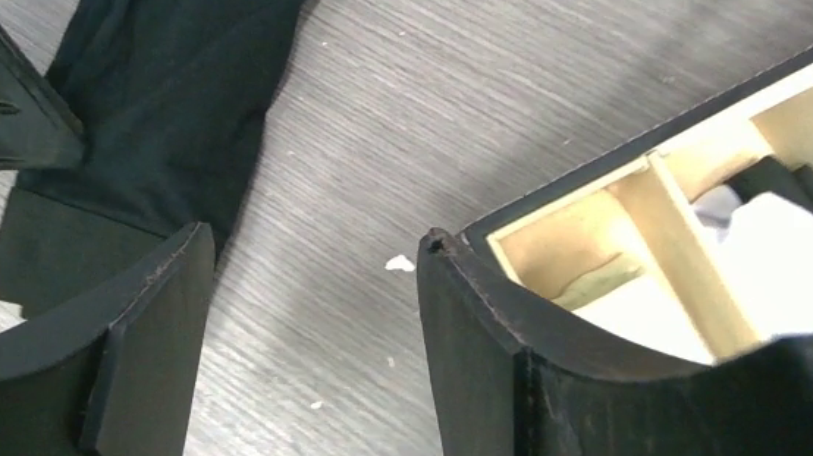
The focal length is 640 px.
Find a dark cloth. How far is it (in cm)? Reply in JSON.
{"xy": [168, 68], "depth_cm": 25.4}
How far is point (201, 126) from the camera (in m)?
0.250
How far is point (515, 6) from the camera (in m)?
0.264
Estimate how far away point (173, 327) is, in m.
0.115
